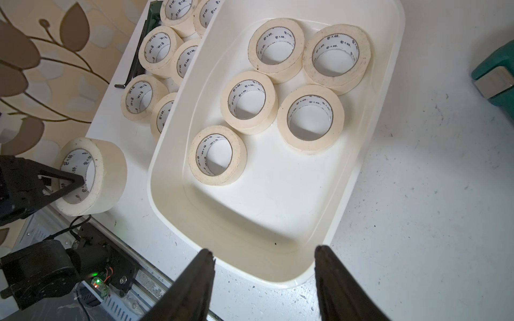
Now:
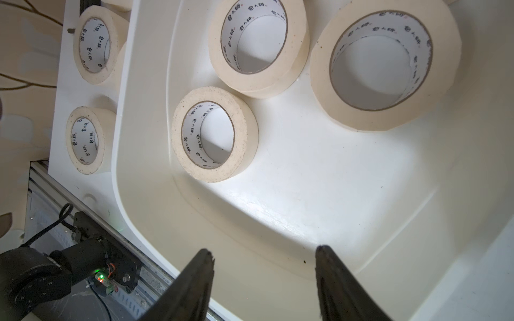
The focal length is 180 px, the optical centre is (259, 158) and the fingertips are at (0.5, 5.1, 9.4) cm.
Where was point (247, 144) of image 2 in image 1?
[240, 159]
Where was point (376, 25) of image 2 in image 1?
[310, 100]
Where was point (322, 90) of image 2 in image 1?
[283, 130]
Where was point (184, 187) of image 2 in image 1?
[190, 194]
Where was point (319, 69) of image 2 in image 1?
[281, 119]
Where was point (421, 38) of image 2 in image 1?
[329, 108]
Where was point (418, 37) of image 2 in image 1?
[328, 107]
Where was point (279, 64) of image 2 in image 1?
[261, 115]
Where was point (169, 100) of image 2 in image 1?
[190, 133]
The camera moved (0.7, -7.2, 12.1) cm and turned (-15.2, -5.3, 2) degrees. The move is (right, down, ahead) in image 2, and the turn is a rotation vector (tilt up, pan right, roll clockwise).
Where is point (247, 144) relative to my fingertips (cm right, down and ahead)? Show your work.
In image 1: (240, 159)
Lens distortion: small
Corrected for the turn = (240, 159) rotated by (15.2, 5.3, -2) degrees = (256, 111)
Shift in y = 111 − 144 = -33 px
Pixels from centre = 111 − 158 = -47 px
Depth = (focal length × move down − pixels from centre × move ahead) ÷ shift = (180 × (-7.2) − (-47) × 12.1) ÷ (-33) = (-1296 − (-568.7)) ÷ (-33) = -727.3 ÷ (-33) = 22.0 cm
Right of the camera = (x − centre x) × depth ÷ focal length = (247 − 259) × 22.0 ÷ 180 = -1.5 cm
Down from the camera = (y − centre y) × depth ÷ focal length = (144 − 158) × 22.0 ÷ 180 = -1.7 cm
Offset = (right, down, depth) − fingertips = (-1.5, -1.7, 22.0) − (0.5, 5.1, 9.4) = (-2.0, -6.8, 12.6) cm
Between the fingers? no
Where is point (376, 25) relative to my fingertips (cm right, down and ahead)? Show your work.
In image 1: (310, 100)
Lens distortion: small
Corrected for the turn = (310, 100) rotated by (15.2, 5.3, -2) degrees = (334, 35)
Shift in x = 334 − 376 = -42 px
Pixels from centre = 334 − 259 = 75 px
Depth = (focal length × move right − pixels from centre × move ahead) ÷ shift = (180 × 0.7 − 75 × 12.1) ÷ (-42) = (126 − 907.5) ÷ (-42) = -781.5 ÷ (-42) = 18.6 cm
Right of the camera ≈ 12.1 cm
Down from the camera ≈ -12.8 cm
Offset = (right, down, depth) − fingertips = (12.1, -12.8, 18.6) − (0.5, 5.1, 9.4) = (11.6, -17.9, 9.2) cm
Between the fingers? no
